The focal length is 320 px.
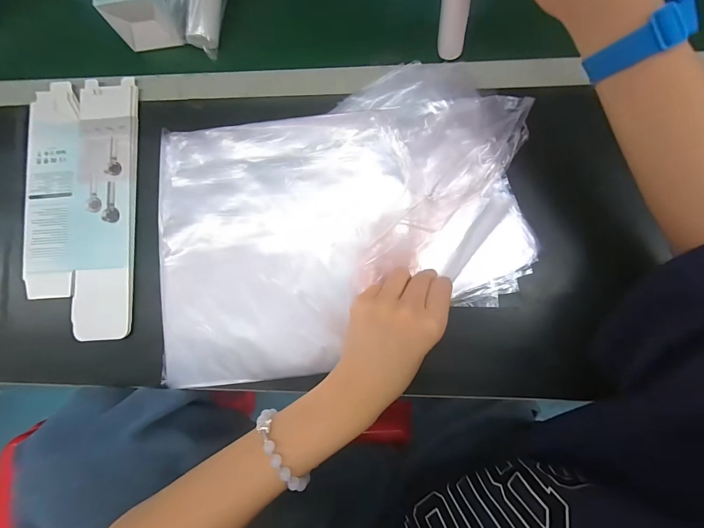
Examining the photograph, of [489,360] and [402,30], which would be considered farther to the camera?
[402,30]

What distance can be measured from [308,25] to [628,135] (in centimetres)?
44.6

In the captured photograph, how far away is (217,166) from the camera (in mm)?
327

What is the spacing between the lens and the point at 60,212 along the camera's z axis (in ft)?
1.117

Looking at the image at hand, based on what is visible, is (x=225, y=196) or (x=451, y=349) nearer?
(x=225, y=196)

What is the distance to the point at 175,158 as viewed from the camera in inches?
13.09

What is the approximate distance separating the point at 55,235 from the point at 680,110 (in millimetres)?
552

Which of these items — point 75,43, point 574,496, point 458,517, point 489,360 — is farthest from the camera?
point 75,43

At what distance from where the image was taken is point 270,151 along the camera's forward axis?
323mm

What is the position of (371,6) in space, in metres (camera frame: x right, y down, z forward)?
(0.029, -0.377, 0.471)

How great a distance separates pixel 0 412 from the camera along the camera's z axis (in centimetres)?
102.1

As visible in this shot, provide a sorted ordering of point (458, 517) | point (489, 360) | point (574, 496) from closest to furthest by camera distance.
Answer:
1. point (574, 496)
2. point (458, 517)
3. point (489, 360)

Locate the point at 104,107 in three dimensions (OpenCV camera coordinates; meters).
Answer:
(-0.271, -0.171, 0.352)

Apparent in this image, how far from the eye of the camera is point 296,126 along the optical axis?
329 millimetres

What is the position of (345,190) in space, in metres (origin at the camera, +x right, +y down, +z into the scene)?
(-0.006, -0.068, 0.299)

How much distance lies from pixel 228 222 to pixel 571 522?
0.344 m

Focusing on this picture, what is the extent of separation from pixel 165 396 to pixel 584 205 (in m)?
0.440

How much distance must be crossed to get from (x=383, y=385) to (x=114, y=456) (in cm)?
21.1

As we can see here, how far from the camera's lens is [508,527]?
248 millimetres

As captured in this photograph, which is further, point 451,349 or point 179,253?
point 451,349

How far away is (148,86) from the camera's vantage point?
357 mm

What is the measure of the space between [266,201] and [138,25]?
0.250 meters

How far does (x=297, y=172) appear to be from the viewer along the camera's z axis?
0.299 m
